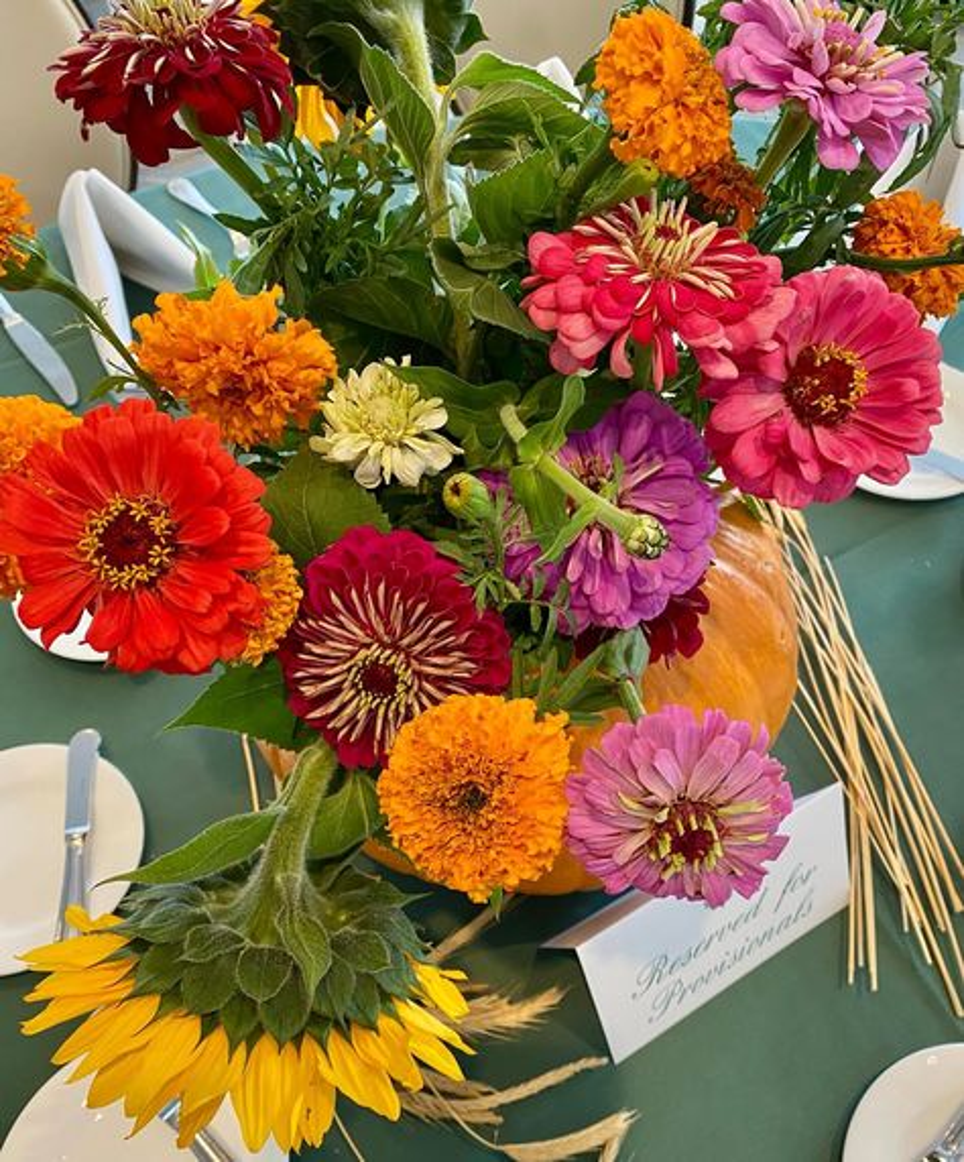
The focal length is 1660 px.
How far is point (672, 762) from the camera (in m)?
0.62
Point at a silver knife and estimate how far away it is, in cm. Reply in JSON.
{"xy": [76, 823], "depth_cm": 89.0}
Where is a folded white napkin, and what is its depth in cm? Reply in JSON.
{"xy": [116, 251], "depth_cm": 120.0}
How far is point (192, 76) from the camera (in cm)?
64.3
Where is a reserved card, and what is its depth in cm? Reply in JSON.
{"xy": [706, 941], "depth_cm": 80.7}
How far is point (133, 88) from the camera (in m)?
0.65
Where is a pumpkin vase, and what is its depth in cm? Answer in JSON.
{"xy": [696, 680], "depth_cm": 79.4}
